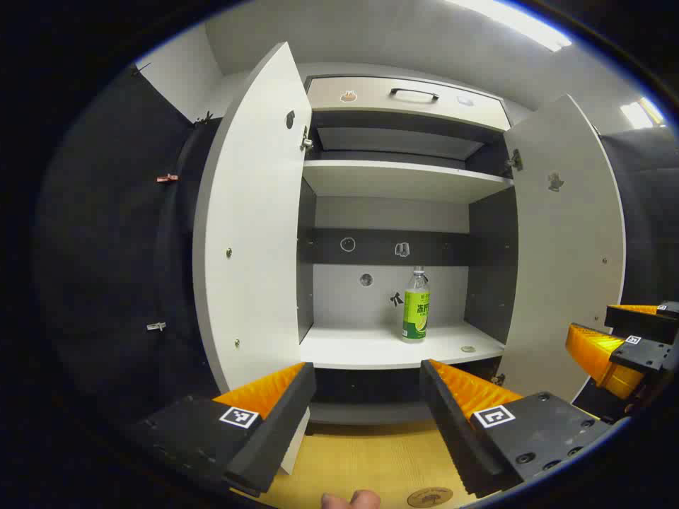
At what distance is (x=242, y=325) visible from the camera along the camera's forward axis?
0.680 ft

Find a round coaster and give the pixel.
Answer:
(429, 497)

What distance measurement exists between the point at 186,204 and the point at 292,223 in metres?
0.733

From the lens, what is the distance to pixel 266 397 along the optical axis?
95mm

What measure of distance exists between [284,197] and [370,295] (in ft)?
1.407

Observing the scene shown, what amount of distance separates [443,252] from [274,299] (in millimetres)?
526

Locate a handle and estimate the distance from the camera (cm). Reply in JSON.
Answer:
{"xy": [411, 93], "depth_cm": 38.2}

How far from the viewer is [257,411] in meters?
0.080

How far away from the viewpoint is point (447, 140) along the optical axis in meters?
0.498

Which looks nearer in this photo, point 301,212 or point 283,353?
point 283,353

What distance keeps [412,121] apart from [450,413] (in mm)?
583

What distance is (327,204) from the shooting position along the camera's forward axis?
67.0cm

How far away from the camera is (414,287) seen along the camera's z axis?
1.654 ft

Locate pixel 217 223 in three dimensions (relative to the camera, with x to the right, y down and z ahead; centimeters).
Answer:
(-10.4, -3.0, 17.0)

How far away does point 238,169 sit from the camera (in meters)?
0.190

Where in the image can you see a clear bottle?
(416, 305)

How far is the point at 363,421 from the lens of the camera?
0.383m

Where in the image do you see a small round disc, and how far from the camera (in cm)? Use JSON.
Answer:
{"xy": [468, 348], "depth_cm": 40.9}

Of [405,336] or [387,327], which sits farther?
[387,327]

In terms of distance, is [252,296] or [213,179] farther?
[252,296]

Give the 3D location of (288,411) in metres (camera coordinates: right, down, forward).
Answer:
(-0.031, 0.093, 0.090)
